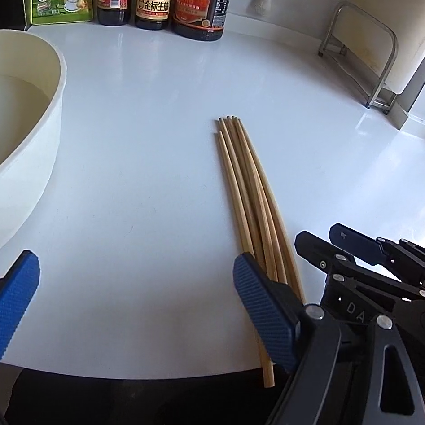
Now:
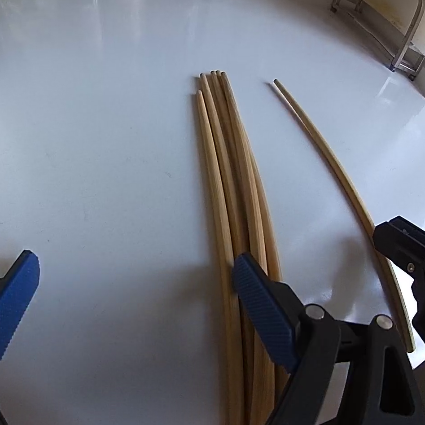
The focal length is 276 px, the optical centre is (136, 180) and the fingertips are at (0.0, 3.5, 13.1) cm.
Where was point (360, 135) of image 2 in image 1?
[343, 162]
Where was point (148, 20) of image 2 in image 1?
[167, 66]
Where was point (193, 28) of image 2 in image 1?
[203, 73]
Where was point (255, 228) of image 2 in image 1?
[265, 231]
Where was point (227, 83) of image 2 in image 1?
[240, 127]
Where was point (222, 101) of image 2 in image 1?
[236, 140]
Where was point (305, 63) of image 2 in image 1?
[294, 107]
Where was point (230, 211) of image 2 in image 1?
[249, 225]
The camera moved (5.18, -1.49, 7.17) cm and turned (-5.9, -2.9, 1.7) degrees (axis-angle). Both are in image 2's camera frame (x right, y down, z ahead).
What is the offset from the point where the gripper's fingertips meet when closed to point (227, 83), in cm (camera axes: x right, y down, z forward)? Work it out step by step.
In image 1: (240, 127)
Lens distortion: noticeable, but triangulation still works here
Without the rotation = (240, 127) rotated by (5.9, 2.9, -1.7) degrees = (257, 92)
Parallax in x = 257 - 227 = 30 px
Pixels from centre = 257 - 136 = 121 px
Depth = (focal length * move right - pixels from centre * move ahead) / parallax = (276 * 5.18 - 121 * 7.17) / 30 = (1429.68 - 867.57) / 30 = 562.11 / 30 = 18.7 cm
Right of the camera: about 6.7 cm
Down from the camera: about -7.2 cm
From the fingertips = (right, down, depth) - fingertips = (6.7, -7.2, 18.7) - (0.0, 3.5, 13.1) = (6.7, -10.7, 5.6) cm
Between the fingers? no
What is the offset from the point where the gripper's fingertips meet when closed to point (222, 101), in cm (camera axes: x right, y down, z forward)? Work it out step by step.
In image 1: (236, 140)
Lens distortion: small
Without the rotation = (236, 140) rotated by (5.9, 2.9, -1.7) degrees = (253, 106)
Parallax in x = 253 - 222 = 31 px
Pixels from centre = 253 - 136 = 117 px
Depth = (focal length * move right - pixels from centre * move ahead) / parallax = (276 * 5.18 - 117 * 7.17) / 31 = (1429.68 - 838.89) / 31 = 590.79 / 31 = 19.1 cm
Right of the camera: about 6.4 cm
Down from the camera: about -5.8 cm
From the fingertips = (right, down, depth) - fingertips = (6.4, -5.8, 19.1) - (0.0, 3.5, 13.1) = (6.4, -9.3, 6.0) cm
Between the fingers? no
